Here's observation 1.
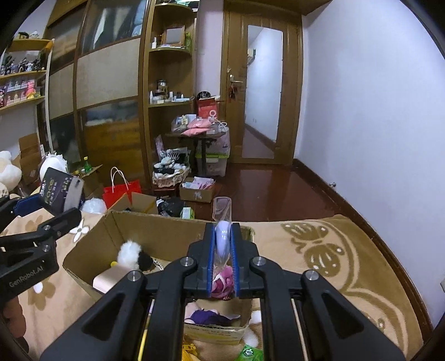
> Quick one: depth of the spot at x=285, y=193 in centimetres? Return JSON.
{"value_cm": 148}
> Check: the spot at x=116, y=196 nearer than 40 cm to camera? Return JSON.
{"value": false}
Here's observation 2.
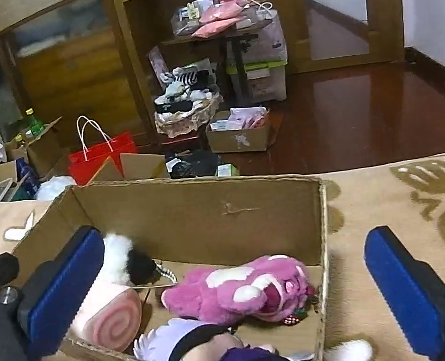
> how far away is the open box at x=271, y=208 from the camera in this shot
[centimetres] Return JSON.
{"value_cm": 24}
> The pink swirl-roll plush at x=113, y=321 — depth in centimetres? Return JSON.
{"value_cm": 23}
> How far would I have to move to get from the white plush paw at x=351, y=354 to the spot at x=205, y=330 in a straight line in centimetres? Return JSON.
{"value_cm": 11}
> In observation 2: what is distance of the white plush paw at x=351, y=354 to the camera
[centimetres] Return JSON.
{"value_cm": 20}
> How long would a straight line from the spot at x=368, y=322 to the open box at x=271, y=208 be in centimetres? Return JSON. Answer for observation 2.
{"value_cm": 13}
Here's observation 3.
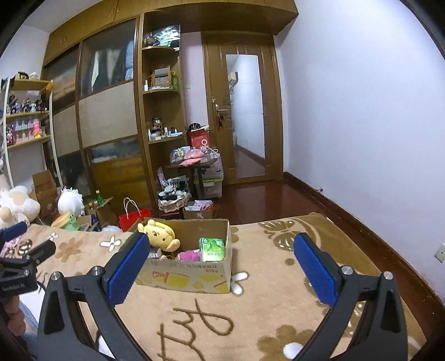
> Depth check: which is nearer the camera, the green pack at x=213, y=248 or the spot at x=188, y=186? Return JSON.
{"value": "green pack at x=213, y=248"}
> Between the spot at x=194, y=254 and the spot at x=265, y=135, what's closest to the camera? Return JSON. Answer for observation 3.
{"value": "spot at x=194, y=254"}
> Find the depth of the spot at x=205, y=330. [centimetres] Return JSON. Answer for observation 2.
{"value_cm": 21}
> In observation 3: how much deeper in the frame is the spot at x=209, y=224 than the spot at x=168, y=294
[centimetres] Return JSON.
{"value_cm": 10}
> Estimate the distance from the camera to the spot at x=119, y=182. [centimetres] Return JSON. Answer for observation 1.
{"value_cm": 132}
